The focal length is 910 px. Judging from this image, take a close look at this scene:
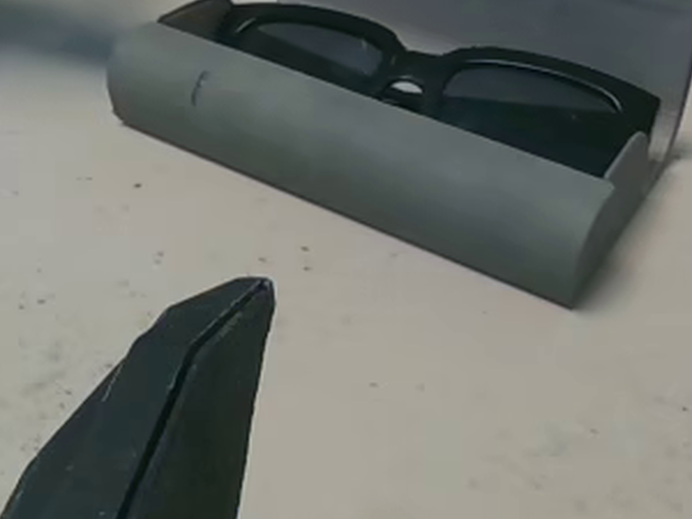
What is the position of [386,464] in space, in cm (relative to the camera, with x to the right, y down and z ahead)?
(0.9, 4.2, 18.5)

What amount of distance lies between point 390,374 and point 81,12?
0.662 feet

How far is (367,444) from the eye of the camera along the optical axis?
189 mm

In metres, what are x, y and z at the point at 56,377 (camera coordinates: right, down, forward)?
(-0.062, 0.025, 0.200)

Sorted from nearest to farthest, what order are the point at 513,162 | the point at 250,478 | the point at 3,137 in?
the point at 250,478 → the point at 513,162 → the point at 3,137

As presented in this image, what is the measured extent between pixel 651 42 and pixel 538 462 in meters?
0.129

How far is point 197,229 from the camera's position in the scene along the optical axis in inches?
9.42

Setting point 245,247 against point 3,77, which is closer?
point 245,247

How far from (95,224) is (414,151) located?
0.280ft

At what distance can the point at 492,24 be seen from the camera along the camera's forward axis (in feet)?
0.896

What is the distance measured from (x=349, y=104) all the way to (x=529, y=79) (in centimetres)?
5.4

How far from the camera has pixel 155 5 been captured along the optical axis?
1.109 feet

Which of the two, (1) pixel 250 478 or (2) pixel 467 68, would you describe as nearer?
(1) pixel 250 478

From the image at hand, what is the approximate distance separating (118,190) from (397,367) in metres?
0.098

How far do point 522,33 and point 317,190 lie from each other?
8.3 cm

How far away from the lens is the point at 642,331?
8.45 inches

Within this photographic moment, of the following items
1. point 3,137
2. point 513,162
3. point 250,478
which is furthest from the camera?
point 3,137

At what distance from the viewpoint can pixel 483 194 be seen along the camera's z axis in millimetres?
223

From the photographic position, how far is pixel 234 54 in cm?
25.7

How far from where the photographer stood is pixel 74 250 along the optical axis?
23.2 cm

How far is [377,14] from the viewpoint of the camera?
11.67 inches

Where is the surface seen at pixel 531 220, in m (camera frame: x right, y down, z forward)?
(0.046, -0.010, 0.218)

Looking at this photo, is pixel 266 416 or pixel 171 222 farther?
pixel 171 222
